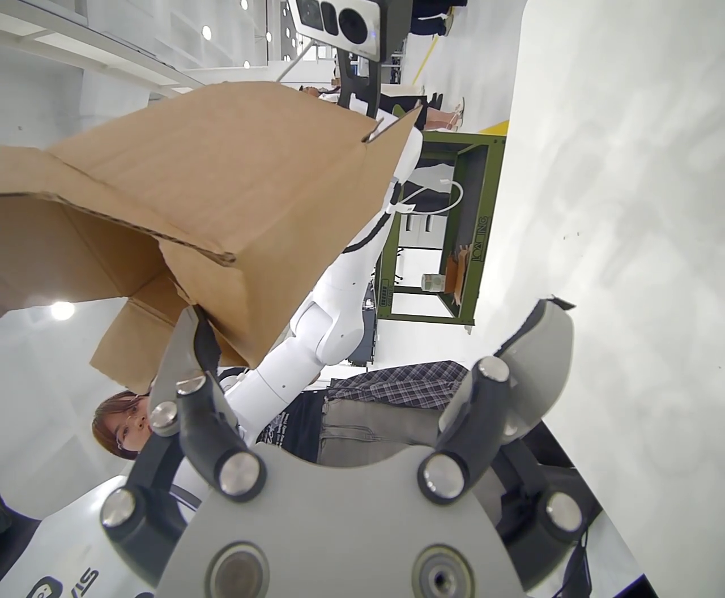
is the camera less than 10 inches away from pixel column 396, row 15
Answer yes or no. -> yes
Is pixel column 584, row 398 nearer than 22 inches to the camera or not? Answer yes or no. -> yes
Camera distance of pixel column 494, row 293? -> approx. 20.0 inches
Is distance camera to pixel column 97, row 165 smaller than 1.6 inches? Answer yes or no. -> no
